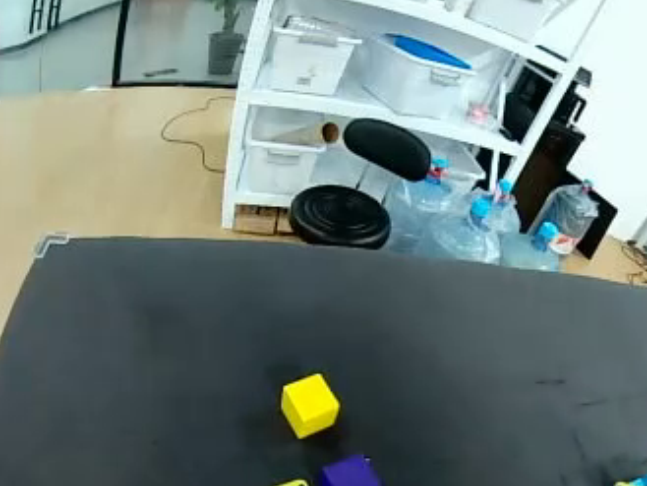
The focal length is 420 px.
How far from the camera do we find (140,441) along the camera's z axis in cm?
25.5

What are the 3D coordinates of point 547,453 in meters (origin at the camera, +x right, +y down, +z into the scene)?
(0.189, 0.181, 0.286)

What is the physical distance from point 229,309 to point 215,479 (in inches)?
6.13

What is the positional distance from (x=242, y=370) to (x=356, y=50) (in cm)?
166.4

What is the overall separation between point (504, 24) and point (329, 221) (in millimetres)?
948

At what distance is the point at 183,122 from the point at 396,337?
2566 mm

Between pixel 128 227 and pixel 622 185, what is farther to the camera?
pixel 622 185

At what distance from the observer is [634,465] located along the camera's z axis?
27.6 centimetres

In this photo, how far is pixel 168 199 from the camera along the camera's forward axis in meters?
1.868

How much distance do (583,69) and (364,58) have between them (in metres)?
1.065

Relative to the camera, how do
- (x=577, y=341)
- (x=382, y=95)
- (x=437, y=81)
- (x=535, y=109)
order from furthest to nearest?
(x=535, y=109), (x=382, y=95), (x=437, y=81), (x=577, y=341)

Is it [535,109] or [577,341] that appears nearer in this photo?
[577,341]

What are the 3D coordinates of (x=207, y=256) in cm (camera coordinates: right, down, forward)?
(-12.1, 0.9, 41.9)

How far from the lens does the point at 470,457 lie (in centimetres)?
27.9

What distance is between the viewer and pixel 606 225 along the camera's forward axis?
1.900 m

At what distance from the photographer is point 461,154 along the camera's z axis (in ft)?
5.996

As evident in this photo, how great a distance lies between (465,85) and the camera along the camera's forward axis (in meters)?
1.393

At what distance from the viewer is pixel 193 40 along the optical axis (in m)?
3.096

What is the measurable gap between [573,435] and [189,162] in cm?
218.9

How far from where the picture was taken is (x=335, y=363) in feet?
1.113

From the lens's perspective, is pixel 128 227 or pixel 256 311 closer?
pixel 256 311

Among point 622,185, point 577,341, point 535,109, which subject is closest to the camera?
point 577,341

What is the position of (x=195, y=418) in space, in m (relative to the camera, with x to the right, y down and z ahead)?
(-0.102, 0.119, 0.279)
